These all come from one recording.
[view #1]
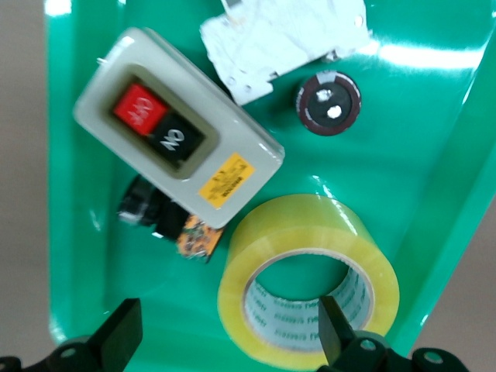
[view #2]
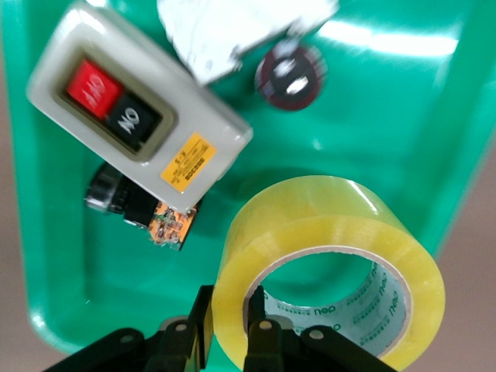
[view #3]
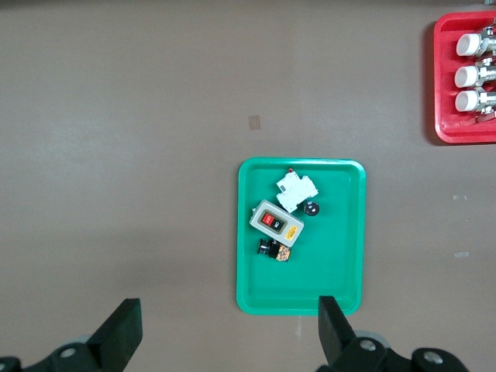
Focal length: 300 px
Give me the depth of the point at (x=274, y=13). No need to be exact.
0.63 m
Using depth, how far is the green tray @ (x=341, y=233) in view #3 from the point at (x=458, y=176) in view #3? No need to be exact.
0.28 m
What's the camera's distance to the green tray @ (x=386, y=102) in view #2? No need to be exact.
0.18 m
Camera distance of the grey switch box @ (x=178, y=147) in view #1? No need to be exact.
0.15 m
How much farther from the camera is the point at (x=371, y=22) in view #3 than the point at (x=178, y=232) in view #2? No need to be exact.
0.44 m
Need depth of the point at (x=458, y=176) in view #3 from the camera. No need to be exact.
0.65 m
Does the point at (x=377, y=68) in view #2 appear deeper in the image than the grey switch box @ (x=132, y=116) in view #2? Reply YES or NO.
YES
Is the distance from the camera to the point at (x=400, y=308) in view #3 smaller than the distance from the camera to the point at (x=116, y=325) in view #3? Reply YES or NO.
NO
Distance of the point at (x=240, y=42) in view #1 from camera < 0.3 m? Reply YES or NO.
YES
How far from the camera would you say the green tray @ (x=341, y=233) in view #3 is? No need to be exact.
0.65 m
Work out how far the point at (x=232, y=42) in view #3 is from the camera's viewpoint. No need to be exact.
0.63 m
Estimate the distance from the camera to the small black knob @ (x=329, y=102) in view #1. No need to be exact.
0.14 m
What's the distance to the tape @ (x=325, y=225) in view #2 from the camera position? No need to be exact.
0.12 m
